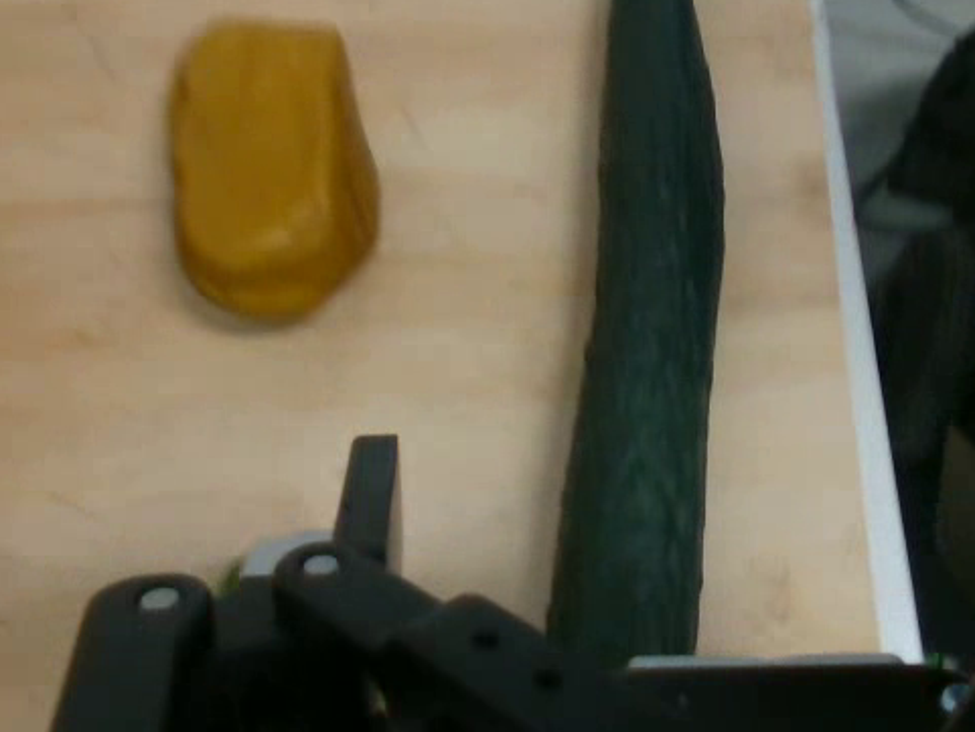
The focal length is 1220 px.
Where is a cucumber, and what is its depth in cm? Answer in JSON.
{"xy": [625, 591], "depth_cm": 28.6}
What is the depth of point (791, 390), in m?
0.344
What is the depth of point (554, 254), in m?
0.363
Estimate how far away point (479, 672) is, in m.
0.109
